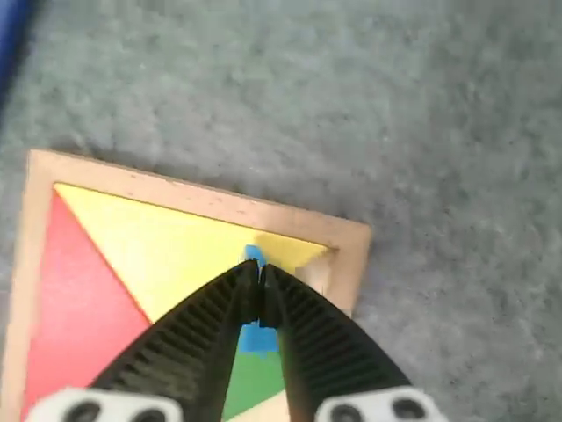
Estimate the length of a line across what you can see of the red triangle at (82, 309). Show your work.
Real size ≈ 3.9 cm
Edge pixels: (38, 303), (146, 319)
Size in pixels = √((146 − 38)² + (319 − 303)²) = 109 px
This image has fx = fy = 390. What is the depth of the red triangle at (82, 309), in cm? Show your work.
Distance = focal length × real size ÷ size in pixels = 390 × 3.9 ÷ 109 = 14.0 cm
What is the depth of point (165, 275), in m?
0.142
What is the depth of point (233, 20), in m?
0.139
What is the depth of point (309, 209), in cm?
14.8
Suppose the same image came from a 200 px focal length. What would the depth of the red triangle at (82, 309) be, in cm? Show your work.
Distance = focal length × real size ÷ size in pixels = 200 × 3.9 ÷ 109 = 7.2 cm
